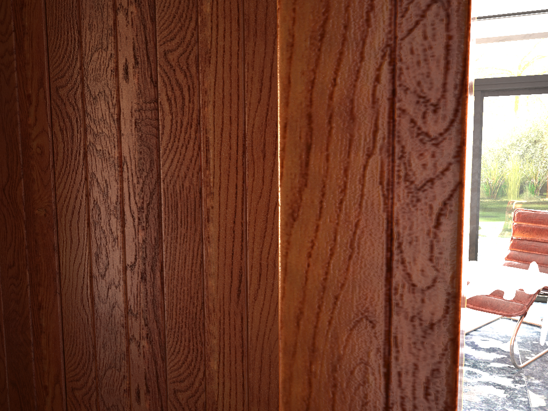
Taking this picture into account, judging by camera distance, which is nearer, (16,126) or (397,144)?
(397,144)

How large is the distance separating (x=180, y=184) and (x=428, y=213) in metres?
0.86

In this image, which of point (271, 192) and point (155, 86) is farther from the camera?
point (155, 86)

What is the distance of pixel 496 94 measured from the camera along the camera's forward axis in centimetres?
434

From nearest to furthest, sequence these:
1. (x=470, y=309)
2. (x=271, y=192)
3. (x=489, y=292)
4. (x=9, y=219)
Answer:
(x=271, y=192) → (x=9, y=219) → (x=489, y=292) → (x=470, y=309)

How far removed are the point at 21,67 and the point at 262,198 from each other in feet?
2.66

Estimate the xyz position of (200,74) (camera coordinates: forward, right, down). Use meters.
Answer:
(1.11, -0.17, -0.31)

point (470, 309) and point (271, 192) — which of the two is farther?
point (470, 309)

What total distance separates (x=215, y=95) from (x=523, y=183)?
4029mm

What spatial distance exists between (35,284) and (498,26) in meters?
4.34

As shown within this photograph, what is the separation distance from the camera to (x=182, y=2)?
1107 mm

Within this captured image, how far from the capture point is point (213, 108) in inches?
43.4

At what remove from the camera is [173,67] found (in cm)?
113

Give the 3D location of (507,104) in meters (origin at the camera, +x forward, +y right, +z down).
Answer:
(4.31, 2.12, -0.92)

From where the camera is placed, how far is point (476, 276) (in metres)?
3.28

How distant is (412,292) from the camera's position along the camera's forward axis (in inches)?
14.9

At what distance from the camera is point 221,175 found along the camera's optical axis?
43.7 inches

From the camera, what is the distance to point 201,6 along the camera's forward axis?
1088 millimetres

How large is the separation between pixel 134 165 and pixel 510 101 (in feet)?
13.3

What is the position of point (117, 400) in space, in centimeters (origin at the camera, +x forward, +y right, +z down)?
(130, -43, 54)

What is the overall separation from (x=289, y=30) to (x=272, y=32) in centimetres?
67

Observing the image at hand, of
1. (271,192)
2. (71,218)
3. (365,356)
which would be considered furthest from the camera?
(71,218)

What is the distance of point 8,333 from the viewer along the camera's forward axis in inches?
57.1
